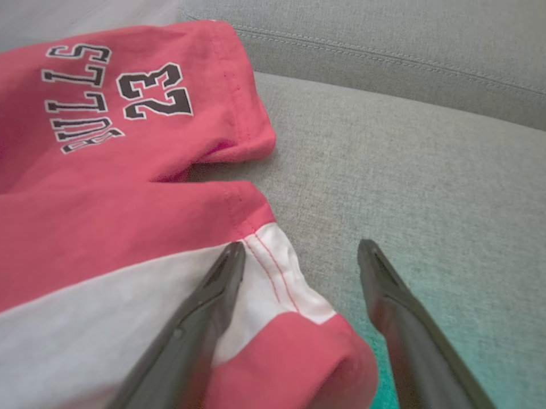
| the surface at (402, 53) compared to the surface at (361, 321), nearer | The surface at (361, 321). |
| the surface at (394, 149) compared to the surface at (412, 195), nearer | The surface at (412, 195). |
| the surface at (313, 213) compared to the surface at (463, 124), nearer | The surface at (313, 213). |
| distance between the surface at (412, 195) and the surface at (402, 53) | 9.6 inches. |
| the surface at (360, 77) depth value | 12.7 inches. |
